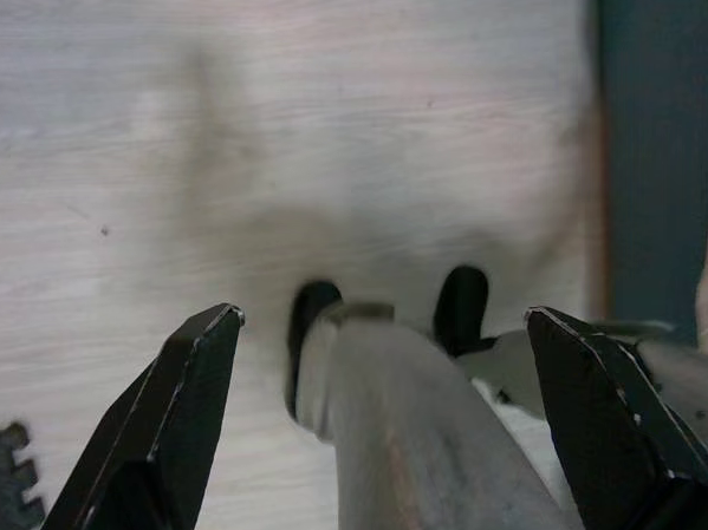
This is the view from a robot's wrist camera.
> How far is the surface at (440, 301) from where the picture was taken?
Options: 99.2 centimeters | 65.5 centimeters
65.5 centimeters
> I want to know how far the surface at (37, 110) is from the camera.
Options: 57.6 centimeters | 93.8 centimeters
57.6 centimeters
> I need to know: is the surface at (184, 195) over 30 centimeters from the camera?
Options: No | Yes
Yes
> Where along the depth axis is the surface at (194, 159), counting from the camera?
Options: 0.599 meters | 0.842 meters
0.599 meters
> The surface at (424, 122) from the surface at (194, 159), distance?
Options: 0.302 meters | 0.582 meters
0.302 meters
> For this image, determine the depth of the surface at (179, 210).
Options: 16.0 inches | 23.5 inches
23.5 inches
